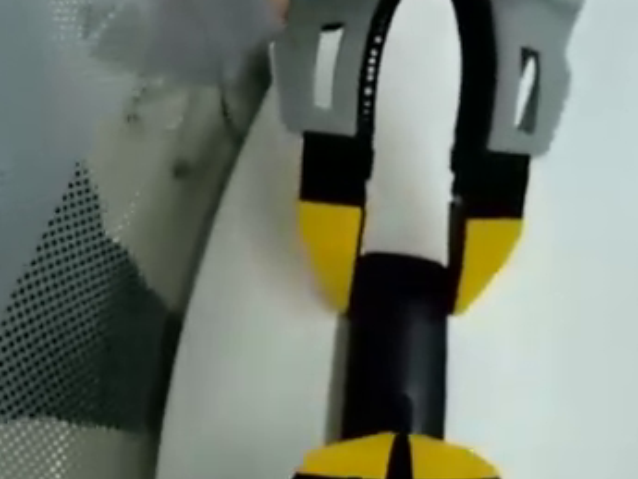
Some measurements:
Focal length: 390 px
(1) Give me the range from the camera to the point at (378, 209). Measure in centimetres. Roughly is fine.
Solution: Approximately 18cm.
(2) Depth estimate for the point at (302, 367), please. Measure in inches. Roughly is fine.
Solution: Approximately 6in.
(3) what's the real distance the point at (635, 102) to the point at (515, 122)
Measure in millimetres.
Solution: Approximately 260mm.
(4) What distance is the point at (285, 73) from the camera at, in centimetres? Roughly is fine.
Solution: Approximately 11cm.
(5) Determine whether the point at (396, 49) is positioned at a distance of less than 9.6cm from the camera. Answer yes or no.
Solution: No.
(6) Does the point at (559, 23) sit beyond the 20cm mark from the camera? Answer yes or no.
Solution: No.
